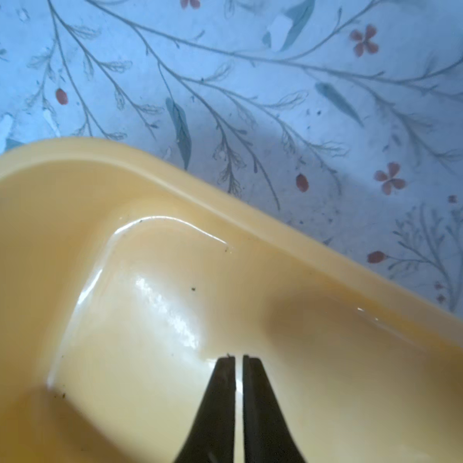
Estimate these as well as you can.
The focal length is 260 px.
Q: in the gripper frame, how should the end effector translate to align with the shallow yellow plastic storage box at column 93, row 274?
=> 75 millimeters to the left, 9 millimeters up
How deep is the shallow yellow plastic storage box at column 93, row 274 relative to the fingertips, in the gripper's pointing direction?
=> approximately 45 millimeters
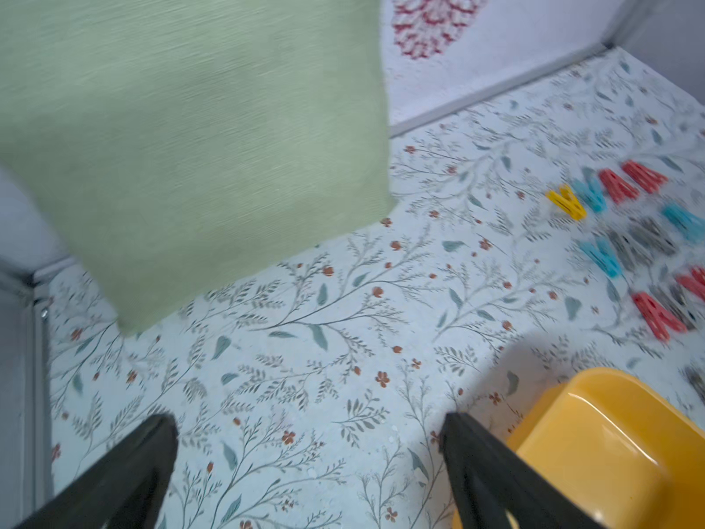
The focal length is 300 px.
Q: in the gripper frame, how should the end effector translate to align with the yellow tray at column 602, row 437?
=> 308 millimeters to the right, 219 millimeters down
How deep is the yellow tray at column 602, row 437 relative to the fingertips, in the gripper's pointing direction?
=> approximately 145 millimeters
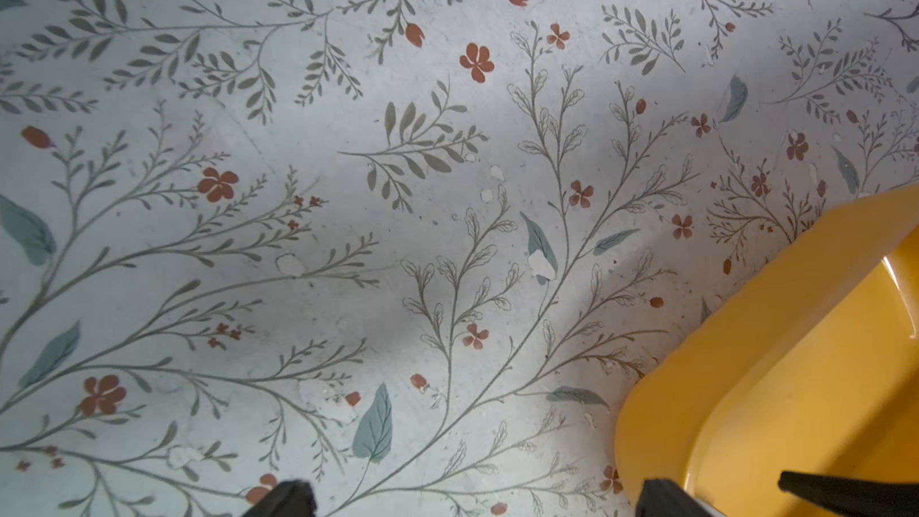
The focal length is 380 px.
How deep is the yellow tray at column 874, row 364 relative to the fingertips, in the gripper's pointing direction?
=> approximately 131 millimeters
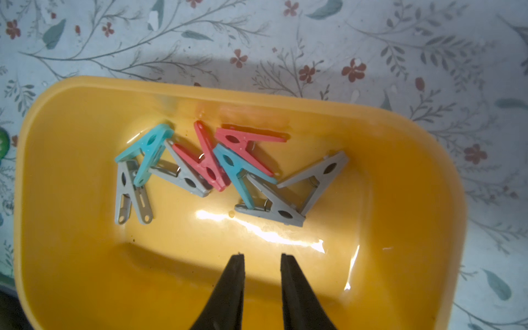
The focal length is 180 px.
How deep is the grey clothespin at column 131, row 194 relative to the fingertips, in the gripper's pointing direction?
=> approximately 69 millimeters
